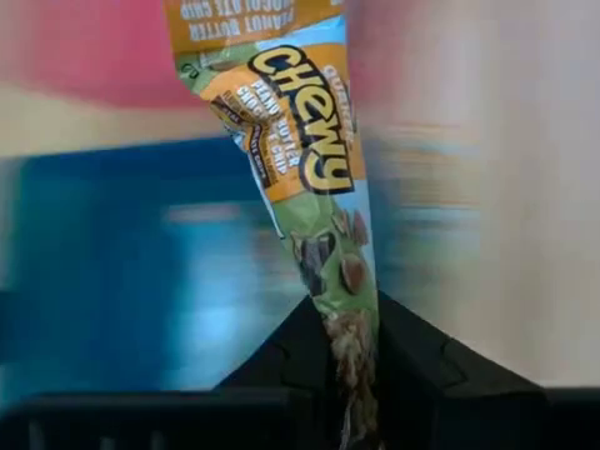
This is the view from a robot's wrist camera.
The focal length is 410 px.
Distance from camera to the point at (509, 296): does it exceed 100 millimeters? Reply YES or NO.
YES

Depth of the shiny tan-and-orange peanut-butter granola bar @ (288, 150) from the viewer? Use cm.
Estimated at 8.4 centimeters.

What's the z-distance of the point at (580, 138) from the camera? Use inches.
Roughly 7.8 inches.

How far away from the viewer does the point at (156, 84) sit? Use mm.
Somewhere near 288 millimeters.

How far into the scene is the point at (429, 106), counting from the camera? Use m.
About 0.225 meters.

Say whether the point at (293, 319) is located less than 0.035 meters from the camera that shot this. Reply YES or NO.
NO

